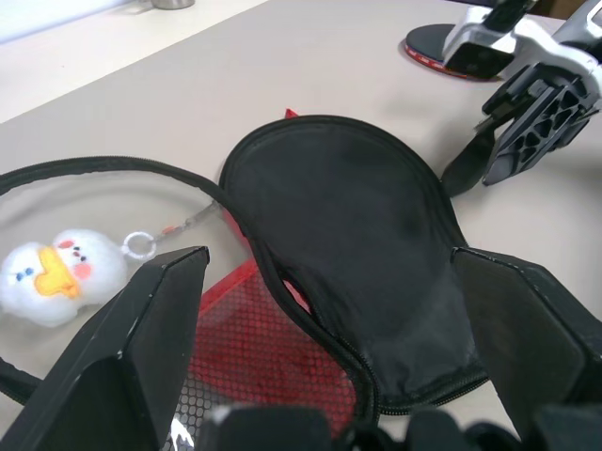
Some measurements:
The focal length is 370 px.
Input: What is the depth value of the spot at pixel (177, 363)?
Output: 7.7 centimeters
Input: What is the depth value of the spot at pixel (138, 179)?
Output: 30.1 centimeters
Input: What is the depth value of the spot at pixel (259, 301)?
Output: 21.5 centimeters
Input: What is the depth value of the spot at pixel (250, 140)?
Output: 33.0 centimeters
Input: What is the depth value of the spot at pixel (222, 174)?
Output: 29.8 centimeters
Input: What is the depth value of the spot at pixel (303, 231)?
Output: 25.4 centimeters
